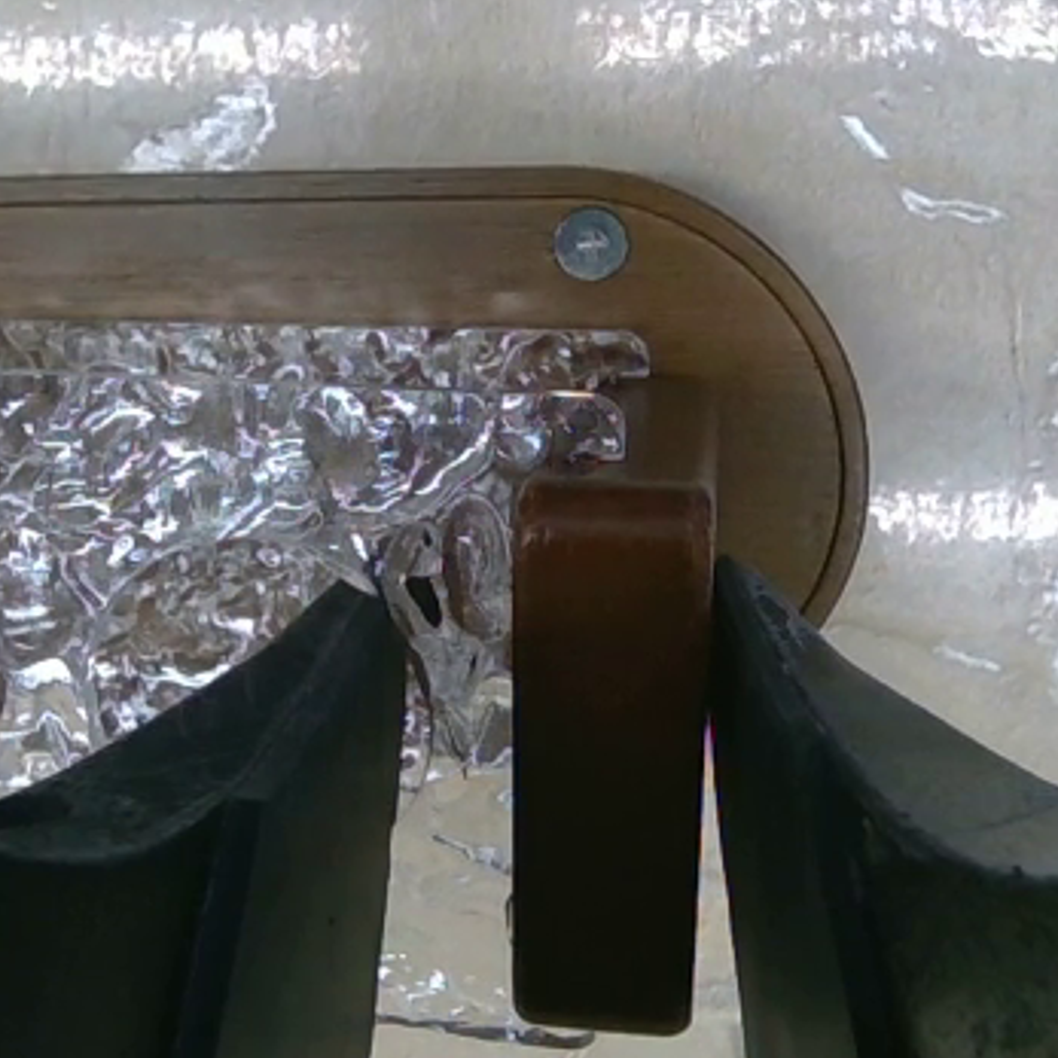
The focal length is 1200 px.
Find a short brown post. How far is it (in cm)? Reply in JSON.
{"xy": [608, 763], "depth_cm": 12.0}
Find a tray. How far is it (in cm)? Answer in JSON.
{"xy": [760, 336], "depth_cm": 18.8}
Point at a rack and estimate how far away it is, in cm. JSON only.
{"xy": [123, 461], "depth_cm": 13.2}
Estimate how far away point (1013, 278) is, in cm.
20.9
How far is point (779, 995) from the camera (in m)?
0.089
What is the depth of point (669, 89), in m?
0.207
